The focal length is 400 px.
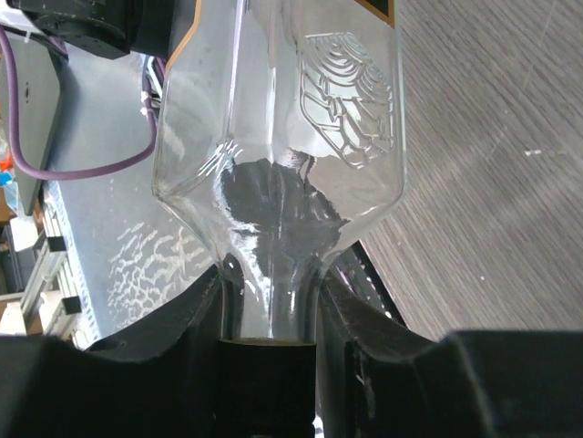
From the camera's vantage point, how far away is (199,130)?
0.378 feet

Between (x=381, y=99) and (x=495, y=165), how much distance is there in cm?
13.1

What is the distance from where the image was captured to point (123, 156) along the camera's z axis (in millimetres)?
507

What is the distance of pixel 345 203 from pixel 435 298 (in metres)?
0.16

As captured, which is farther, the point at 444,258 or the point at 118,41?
the point at 118,41

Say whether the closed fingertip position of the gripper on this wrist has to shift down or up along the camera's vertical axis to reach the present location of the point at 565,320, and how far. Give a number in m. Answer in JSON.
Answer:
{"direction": "down", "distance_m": 0.031}

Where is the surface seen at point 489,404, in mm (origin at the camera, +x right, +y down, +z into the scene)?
(17, 16, 34)

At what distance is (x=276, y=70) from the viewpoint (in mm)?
110

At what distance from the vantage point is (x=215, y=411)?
0.331 ft

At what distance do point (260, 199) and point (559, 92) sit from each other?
175 mm

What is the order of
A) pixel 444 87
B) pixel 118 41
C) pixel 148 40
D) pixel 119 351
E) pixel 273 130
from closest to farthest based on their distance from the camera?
pixel 119 351, pixel 273 130, pixel 444 87, pixel 118 41, pixel 148 40

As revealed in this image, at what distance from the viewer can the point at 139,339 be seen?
75 millimetres

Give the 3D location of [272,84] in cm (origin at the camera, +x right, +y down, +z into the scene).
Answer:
(-0.5, -3.7, 10.9)

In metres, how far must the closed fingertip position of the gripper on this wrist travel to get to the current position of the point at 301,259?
0.04

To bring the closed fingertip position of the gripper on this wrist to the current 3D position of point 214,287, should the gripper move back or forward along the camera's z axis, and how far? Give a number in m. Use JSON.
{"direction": "back", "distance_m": 0.035}

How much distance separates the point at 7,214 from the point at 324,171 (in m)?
4.13

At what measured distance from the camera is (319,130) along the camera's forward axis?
0.365 ft

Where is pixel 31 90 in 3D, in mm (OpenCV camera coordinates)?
(-504, -248, 741)

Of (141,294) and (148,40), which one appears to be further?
(141,294)

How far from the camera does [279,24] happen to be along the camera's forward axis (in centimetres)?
11.0

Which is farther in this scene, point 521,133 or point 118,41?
point 118,41

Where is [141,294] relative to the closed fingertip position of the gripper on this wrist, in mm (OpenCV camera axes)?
(-180, 75, 339)

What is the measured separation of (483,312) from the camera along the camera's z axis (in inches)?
8.86

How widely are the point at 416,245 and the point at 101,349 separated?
216mm

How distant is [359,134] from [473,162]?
138 millimetres

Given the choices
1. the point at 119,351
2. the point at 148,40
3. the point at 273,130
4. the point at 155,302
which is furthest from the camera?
the point at 155,302

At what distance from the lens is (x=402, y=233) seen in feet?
0.84
